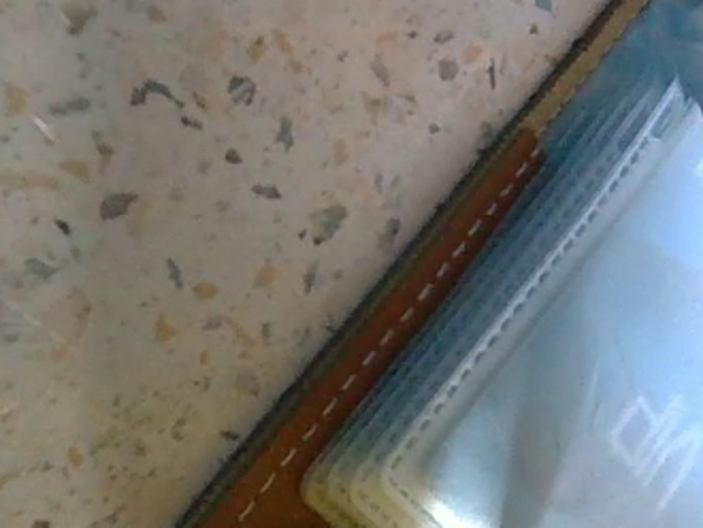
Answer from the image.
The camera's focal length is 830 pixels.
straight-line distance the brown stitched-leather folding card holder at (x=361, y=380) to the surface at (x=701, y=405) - 6.5 cm
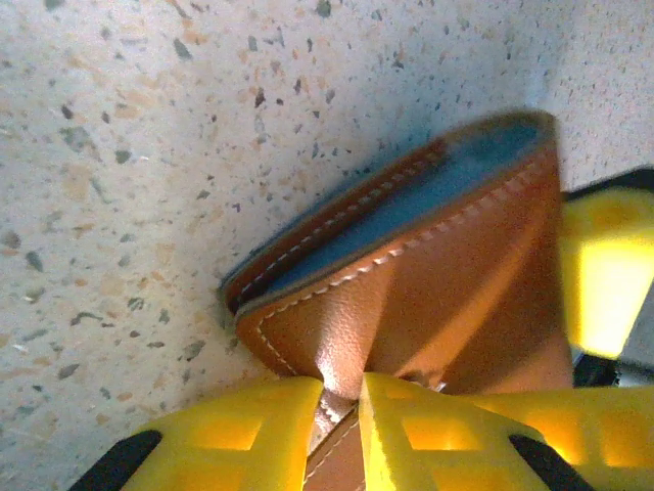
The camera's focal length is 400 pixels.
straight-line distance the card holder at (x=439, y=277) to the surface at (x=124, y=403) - 6.3 cm
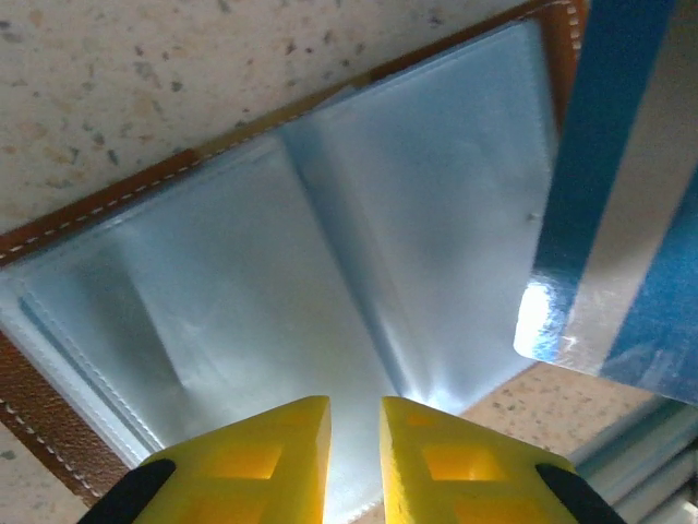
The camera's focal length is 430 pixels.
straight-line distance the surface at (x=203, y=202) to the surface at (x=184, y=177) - 0.8 cm
